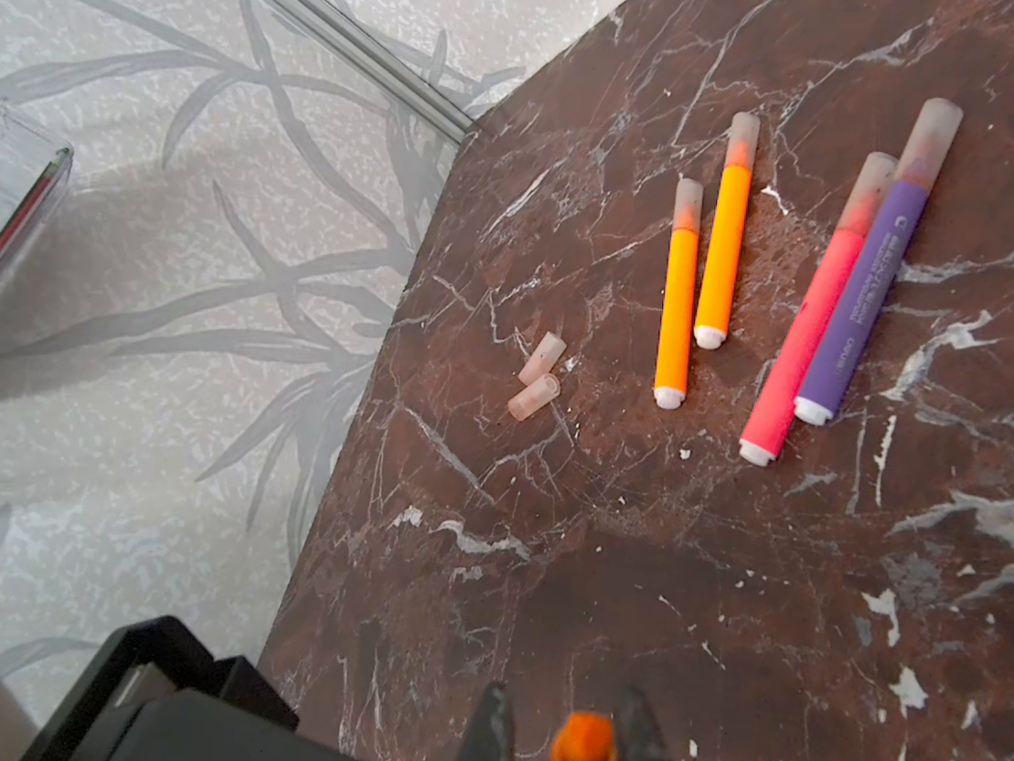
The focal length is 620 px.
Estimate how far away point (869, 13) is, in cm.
32.2
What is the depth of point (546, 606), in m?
0.326
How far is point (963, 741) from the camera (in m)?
0.174
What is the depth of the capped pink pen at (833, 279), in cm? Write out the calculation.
Actual span ≈ 13.4 cm
Edges: (752, 462), (888, 155)
Span in the image = √((888 − 752)² + (462 − 155)²) = 336 px
Distance = focal length × actual span ÷ span in the image = 620 × 13.4 ÷ 336 = 24.7 cm
